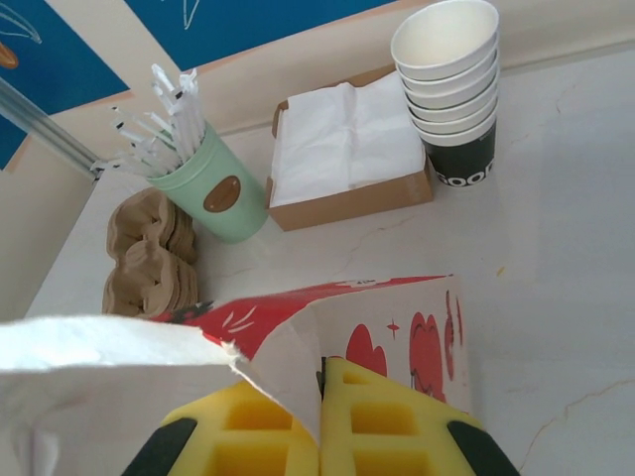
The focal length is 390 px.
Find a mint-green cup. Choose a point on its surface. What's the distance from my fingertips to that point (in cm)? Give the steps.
Where the fingertips would meet: at (321, 377), depth: about 9.4 cm
Mint-green cup: at (212, 185), depth: about 48.7 cm
Ahead = object depth - fingertip depth = 48.7 - 9.4 = 39.3 cm
Right of the fingertips: about -13.0 cm
Down from the fingertips: about -9.9 cm
Straight-line distance = sqrt(ahead^2 + right^2 + down^2) = sqrt(39.3^2 + (-13.0)^2 + (-9.9)^2) = 42.6 cm
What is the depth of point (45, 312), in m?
0.685
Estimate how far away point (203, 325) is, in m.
0.071
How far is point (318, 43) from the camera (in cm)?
56.6
